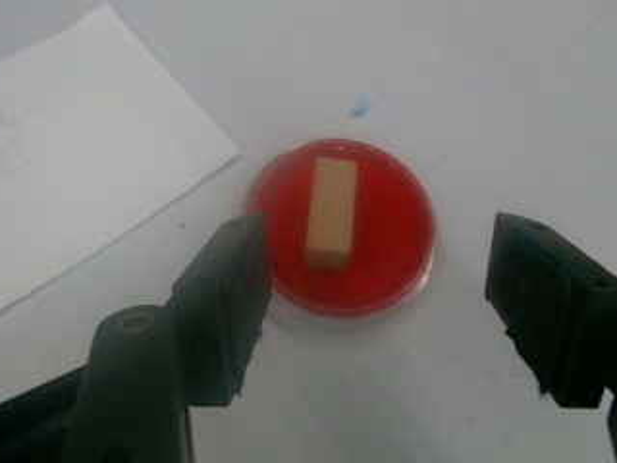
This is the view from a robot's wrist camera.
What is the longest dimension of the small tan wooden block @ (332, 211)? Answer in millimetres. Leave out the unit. 39
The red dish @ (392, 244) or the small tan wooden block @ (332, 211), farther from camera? red dish
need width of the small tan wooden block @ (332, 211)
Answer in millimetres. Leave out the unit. 16
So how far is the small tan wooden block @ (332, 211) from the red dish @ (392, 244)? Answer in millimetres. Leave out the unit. 36
